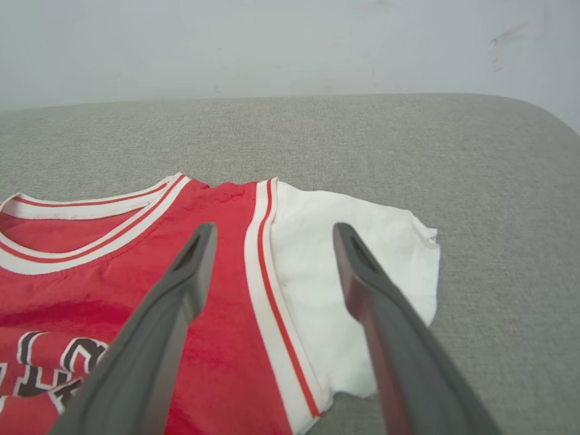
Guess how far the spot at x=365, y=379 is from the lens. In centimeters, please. 15.0cm
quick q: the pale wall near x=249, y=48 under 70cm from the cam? yes
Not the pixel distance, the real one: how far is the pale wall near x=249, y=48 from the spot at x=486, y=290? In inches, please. 18.5in
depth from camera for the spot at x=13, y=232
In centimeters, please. 20.9cm
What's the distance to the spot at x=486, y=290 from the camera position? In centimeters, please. 18.7cm
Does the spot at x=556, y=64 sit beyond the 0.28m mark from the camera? yes
